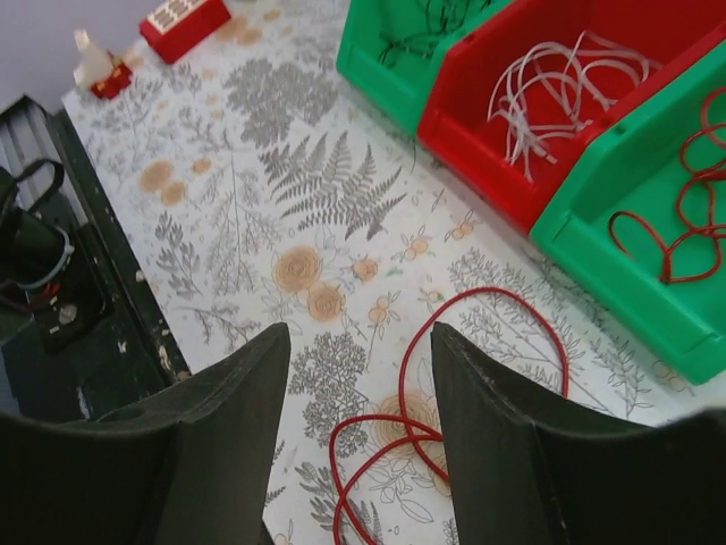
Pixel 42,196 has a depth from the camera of 48.2cm.
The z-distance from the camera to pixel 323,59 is 45.9cm.
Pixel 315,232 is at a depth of 36.6cm.
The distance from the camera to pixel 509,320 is 28.9cm.
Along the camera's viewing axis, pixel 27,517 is 3.9cm out.
